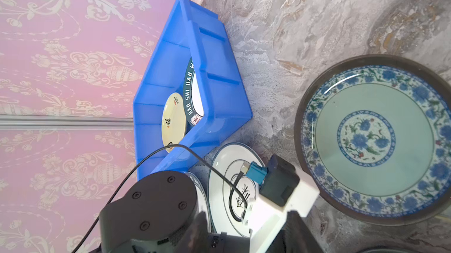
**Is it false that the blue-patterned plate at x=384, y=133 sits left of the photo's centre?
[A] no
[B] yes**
B

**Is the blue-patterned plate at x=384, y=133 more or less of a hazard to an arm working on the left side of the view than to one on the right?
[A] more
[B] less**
B

